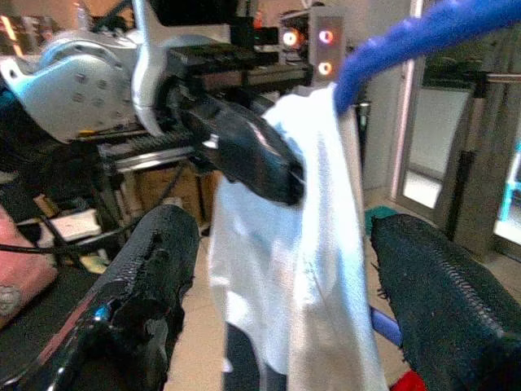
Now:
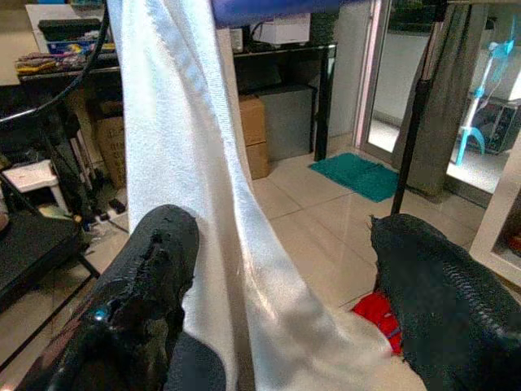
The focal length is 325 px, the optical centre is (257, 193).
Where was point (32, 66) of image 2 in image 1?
[90, 129]
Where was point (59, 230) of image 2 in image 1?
hidden
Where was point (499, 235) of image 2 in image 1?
out of view
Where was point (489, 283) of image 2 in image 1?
on the gripper
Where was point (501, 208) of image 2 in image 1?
out of view
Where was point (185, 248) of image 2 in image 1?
on the gripper
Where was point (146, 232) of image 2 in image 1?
on the gripper
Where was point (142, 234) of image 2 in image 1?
on the gripper
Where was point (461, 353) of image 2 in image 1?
on the gripper
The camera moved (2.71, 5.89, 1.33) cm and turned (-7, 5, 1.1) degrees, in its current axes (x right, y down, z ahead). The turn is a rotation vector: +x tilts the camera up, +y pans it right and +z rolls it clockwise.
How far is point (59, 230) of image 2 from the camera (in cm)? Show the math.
Match in image 1: hidden, so can't triangulate
Depth ≈ 92.3 cm
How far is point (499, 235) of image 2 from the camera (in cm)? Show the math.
Match in image 1: out of view, so can't triangulate
Depth ≈ 98.2 cm
